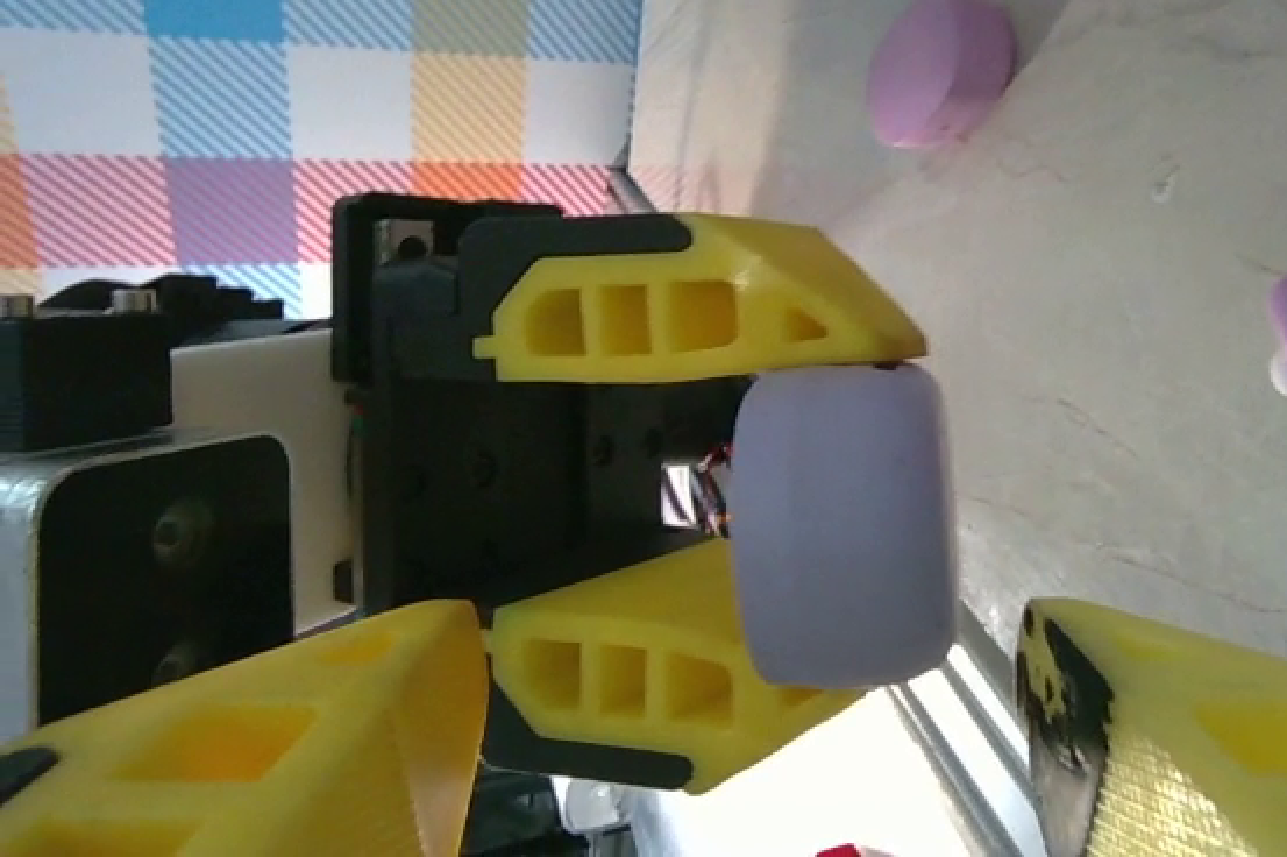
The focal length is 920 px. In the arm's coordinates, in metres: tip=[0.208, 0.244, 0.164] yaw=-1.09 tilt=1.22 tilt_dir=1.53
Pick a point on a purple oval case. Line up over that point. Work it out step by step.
Purple oval case: at (941, 68)
Where the gripper would land: right of the image
Offset right in the image ≈ -0.150 m
Offset up in the image ≈ 0.112 m
Image right, in the arm's axes = (cos(yaw), sin(yaw)) = (cos(-1.09), sin(-1.09)) = (0.462, -0.887)
Image up, in the arm's axes = (-sin(yaw), cos(yaw)) = (0.887, 0.462)
Move = offset right × image right + offset up × image up = -0.150 × (0.462, -0.887) + 0.112 × (0.887, 0.462) = (0.030, 0.185) m
Target = tip + move = (0.208, 0.244) + (0.030, 0.185) = (0.238, 0.429) m
Length of the move = √(0.030² + 0.185²) = 0.187 m
Lined up to begin with (within 0.02 m)? 0.187 ≥ 0.02, so no
